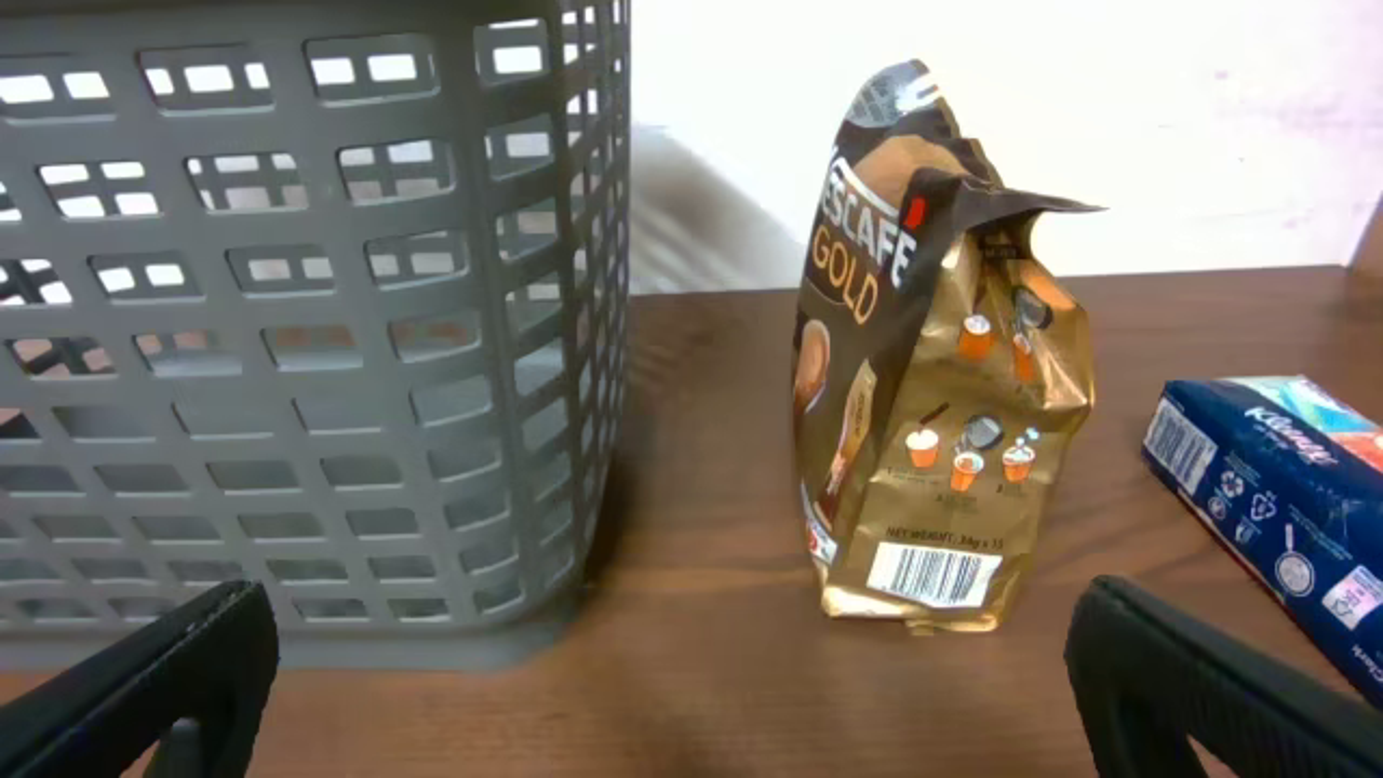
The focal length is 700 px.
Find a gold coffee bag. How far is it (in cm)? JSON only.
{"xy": [930, 390], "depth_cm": 24.6}
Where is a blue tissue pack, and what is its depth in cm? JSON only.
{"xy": [1286, 508], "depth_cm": 29.2}
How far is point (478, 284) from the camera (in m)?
0.186
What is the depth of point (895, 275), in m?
0.262
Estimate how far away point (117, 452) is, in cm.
20.9
